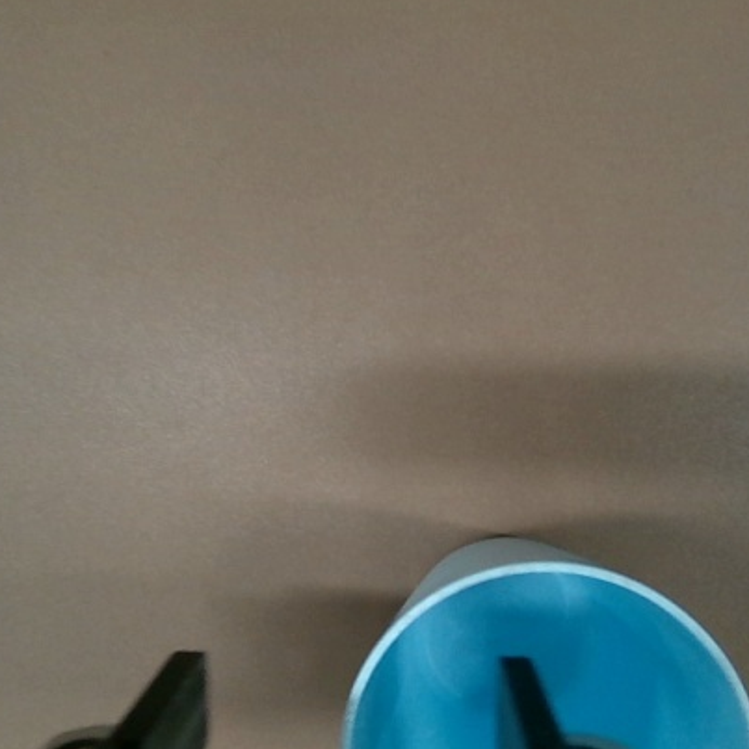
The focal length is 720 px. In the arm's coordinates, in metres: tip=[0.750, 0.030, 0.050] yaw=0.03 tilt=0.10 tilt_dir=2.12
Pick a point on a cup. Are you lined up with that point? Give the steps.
Cup: at (634, 675)
Going straight down, the gripper lands at: (350, 706)
Gap right in the picture ≈ 0.071 m
Gap up in the picture ≈ -0.001 m
Picture right, in the arm's axes = (cos(yaw), sin(yaw)) = (cos(0.03), sin(0.03)) = (1.000, 0.030)
Picture up, in the arm's axes = (-sin(yaw), cos(yaw)) = (-0.030, 1.000)
Move = gap right · picture right + gap up · picture up = 0.071 · (1.000, 0.030) + (-0.001) · (-0.030, 1.000) = (0.071, 0.001) m
Goal = tip + move = (0.750, 0.030) + (0.071, 0.001) = (0.821, 0.031) m
Length of the move = √(0.071² + 0.001²) = 0.071 m
Lined up (within 0.02 m)? 0.071 ≥ 0.02, so no
